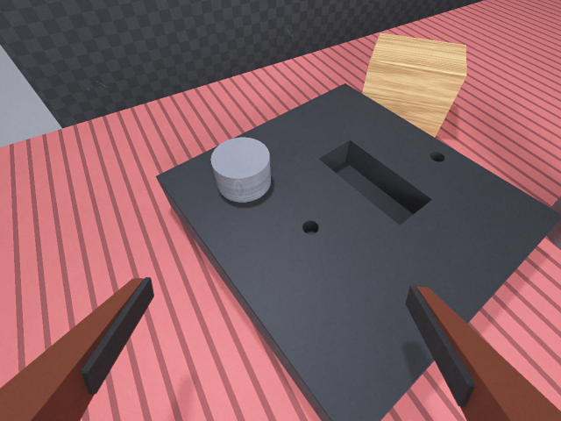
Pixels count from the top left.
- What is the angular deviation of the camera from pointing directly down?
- Approximately 36°.
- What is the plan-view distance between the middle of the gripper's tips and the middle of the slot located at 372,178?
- Approximately 4.1 in.
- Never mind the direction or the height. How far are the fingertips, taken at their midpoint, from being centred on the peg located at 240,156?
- Approximately 3.5 in.
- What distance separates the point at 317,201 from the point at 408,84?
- Approximately 5.2 in.
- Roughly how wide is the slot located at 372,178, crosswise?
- Approximately 1.2 in.
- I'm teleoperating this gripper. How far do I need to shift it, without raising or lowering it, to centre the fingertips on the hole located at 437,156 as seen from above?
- Approximately 5.9 in.
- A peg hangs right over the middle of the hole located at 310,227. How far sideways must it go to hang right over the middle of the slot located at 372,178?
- Approximately 2.2 in.
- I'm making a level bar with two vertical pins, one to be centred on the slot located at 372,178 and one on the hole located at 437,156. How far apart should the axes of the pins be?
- Approximately 2.0 in.
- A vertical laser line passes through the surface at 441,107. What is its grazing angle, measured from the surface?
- Approximately 0°.
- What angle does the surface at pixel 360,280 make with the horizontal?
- Approximately 0°.
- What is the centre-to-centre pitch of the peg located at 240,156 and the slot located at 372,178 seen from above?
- Approximately 3.2 in.
